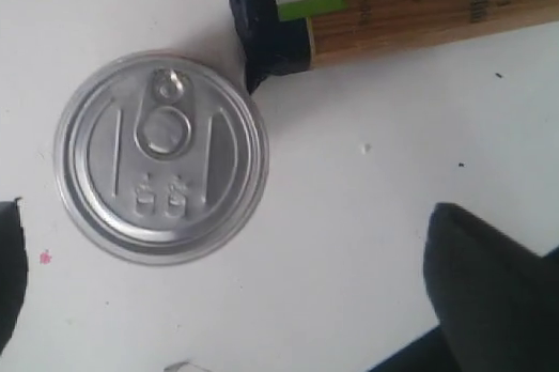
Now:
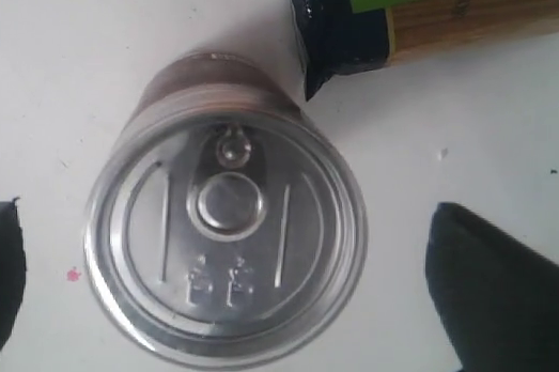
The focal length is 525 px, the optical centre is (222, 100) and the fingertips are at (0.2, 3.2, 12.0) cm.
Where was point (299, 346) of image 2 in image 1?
[220, 248]
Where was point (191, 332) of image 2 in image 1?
[138, 238]
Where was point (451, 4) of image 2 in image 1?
[358, 16]
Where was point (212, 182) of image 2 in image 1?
[153, 114]
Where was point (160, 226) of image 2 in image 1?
[114, 150]
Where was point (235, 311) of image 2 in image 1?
[171, 220]
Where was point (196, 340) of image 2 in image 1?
[141, 244]
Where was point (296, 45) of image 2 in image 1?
[238, 51]
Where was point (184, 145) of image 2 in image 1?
[132, 86]
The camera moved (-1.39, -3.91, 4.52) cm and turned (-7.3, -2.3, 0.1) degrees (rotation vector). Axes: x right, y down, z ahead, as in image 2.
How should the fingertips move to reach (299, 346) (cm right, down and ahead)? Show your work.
Same point in image 1: (220, 248)
Lens distortion: small
With the camera's turn undone = (220, 248) rotated by (7.3, 2.3, -0.1) degrees = (241, 178)
Shift in y = 178 - 346 = -168 px
Pixels from centre = 178 - 100 = 78 px
Depth = (focal length · move down - pixels from centre · move ahead) / shift = (525 · (-3.91) - 78 · 4.52) / (-168) = (-2052.75 - 352.56) / (-168) = -2405.31 / (-168) = 14.3 cm
Right of the camera = (x - centre x) · depth / focal length = (299 - 222) · 14.3 / 525 = 2.1 cm
Down from the camera = (y - centre y) · depth / focal length = (346 - 100) · 14.3 / 525 = 6.7 cm
From the fingertips = (right, down, depth) - fingertips = (2.1, 6.7, 14.3) - (0.2, 3.2, 12.0) = (1.9, 3.5, 2.3) cm
Is that point where the fingertips would close? no
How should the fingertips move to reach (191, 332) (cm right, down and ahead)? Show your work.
Same point in image 1: (138, 238)
Lens distortion: small
With the camera's turn undone = (138, 238) rotated by (7.3, 2.3, -0.1) degrees = (161, 168)
Shift in y = 168 - 332 = -164 px
Pixels from centre = 168 - 100 = 68 px
Depth = (focal length · move down - pixels from centre · move ahead) / shift = (525 · (-3.91) - 68 · 4.52) / (-164) = (-2052.75 - 307.36) / (-164) = -2360.11 / (-164) = 14.4 cm
Right of the camera = (x - centre x) · depth / focal length = (191 - 222) · 14.4 / 525 = -0.9 cm
Down from the camera = (y - centre y) · depth / focal length = (332 - 100) · 14.4 / 525 = 6.4 cm
From the fingertips = (right, down, depth) - fingertips = (-0.9, 6.4, 14.4) - (0.2, 3.2, 12.0) = (-1.1, 3.2, 2.4) cm
Is that point where the fingertips would close? no
